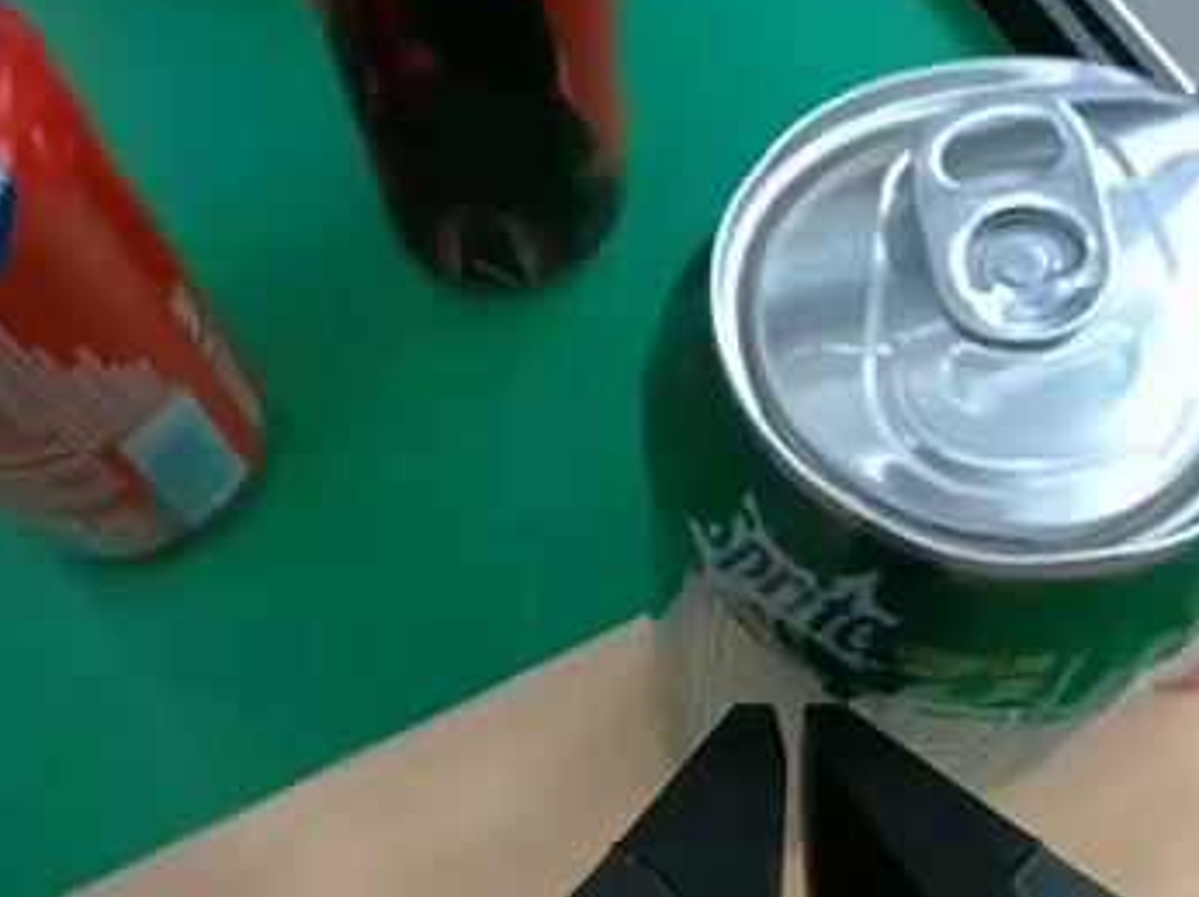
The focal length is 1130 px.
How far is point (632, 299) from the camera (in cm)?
29.4
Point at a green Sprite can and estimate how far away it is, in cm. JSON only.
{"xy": [992, 334], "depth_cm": 9.2}
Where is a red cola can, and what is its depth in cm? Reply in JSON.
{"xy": [476, 36], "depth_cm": 21.4}
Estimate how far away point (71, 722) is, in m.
0.25
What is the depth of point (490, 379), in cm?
28.4
